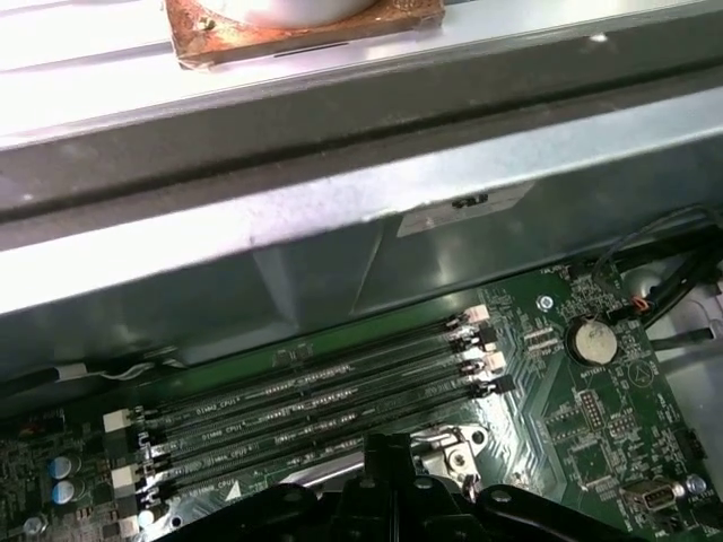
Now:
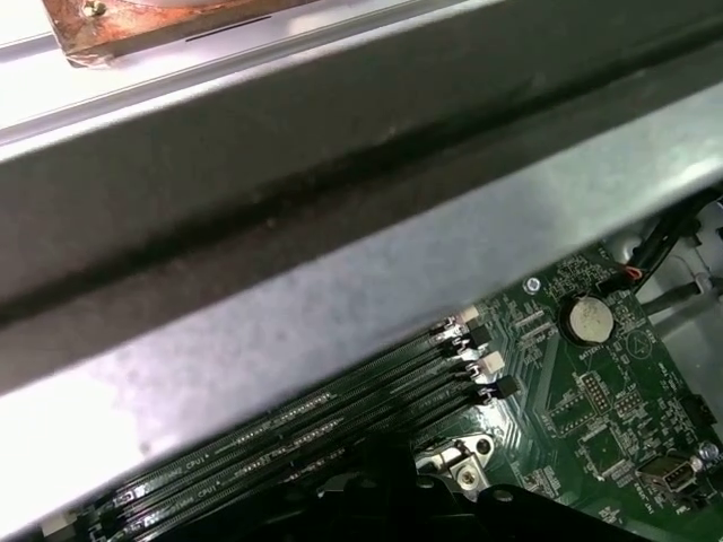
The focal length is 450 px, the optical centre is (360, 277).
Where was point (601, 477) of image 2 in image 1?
[585, 487]
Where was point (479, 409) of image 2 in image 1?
[479, 404]
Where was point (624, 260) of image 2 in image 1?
[640, 296]
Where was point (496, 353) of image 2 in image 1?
[500, 353]
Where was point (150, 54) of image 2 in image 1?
[244, 65]
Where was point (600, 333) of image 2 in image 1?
[602, 355]
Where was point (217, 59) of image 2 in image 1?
[294, 74]
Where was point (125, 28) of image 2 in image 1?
[228, 42]
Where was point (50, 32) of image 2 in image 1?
[168, 39]
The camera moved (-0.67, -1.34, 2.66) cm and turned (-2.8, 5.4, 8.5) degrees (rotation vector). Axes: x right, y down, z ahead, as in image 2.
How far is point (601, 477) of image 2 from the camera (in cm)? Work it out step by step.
Match in image 1: (585, 487)
Lens distortion: small
With the camera's turn undone = (585, 487) rotated by (2.8, -5.4, -8.5) degrees = (555, 422)
Parallax in y = 422 - 477 = -55 px
Pixels from centre = 422 - 277 = 145 px
Depth = (focal length * move down - pixels from centre * move ahead) / parallax = (450 * (-1.34) - 145 * 2.66) / (-55) = (-603 - 385.7) / (-55) = -988.7 / (-55) = 18.0 cm
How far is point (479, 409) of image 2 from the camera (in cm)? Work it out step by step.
Match in image 1: (479, 404)
Lens distortion: small
With the camera's turn undone = (479, 404) rotated by (2.8, -5.4, -8.5) degrees = (449, 363)
Parallax in y = 363 - 409 = -46 px
Pixels from centre = 363 - 277 = 86 px
Depth = (focal length * move down - pixels from centre * move ahead) / parallax = (450 * (-1.34) - 86 * 2.66) / (-46) = (-603 - 228.76) / (-46) = -831.76 / (-46) = 18.1 cm
